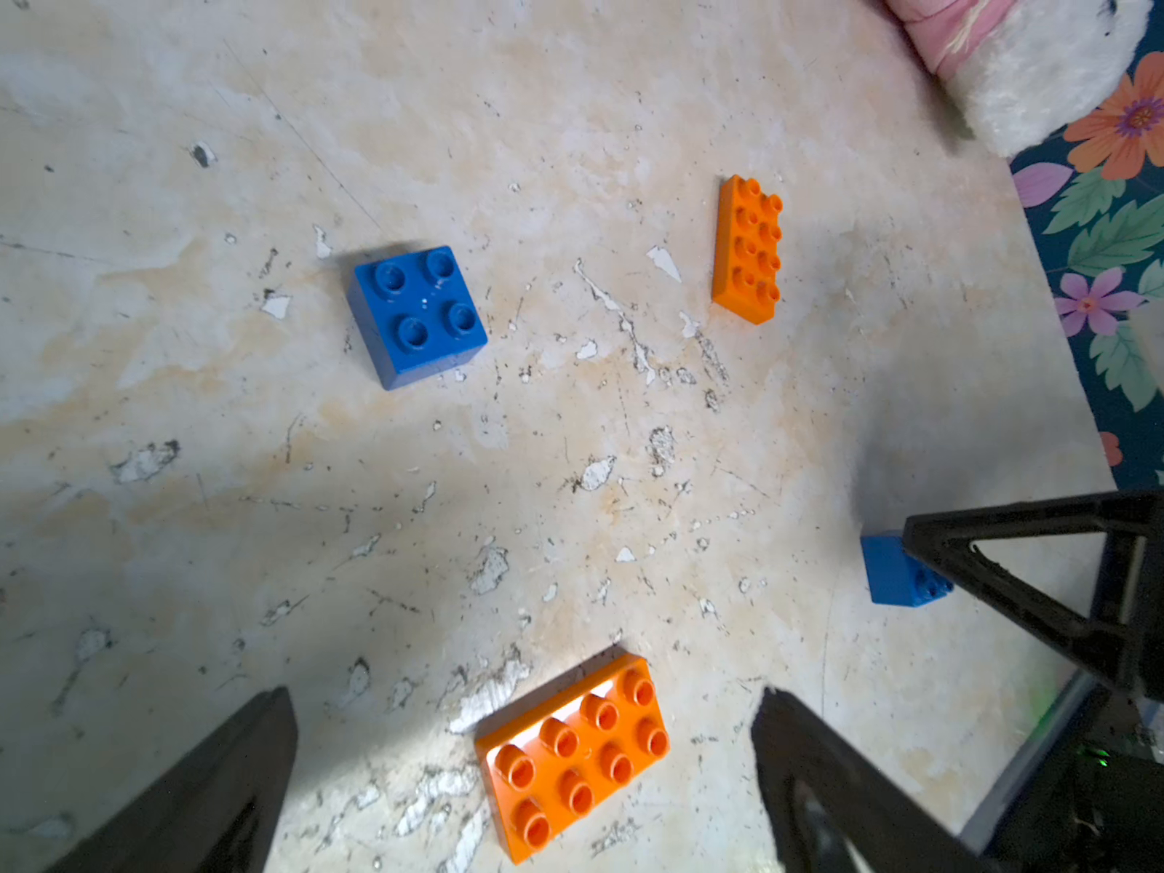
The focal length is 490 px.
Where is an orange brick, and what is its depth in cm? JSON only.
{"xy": [563, 756], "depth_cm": 15.0}
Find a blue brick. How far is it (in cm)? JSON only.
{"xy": [407, 295], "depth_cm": 14.5}
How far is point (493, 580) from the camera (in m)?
0.163
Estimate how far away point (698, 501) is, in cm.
20.8
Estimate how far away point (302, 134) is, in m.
0.159
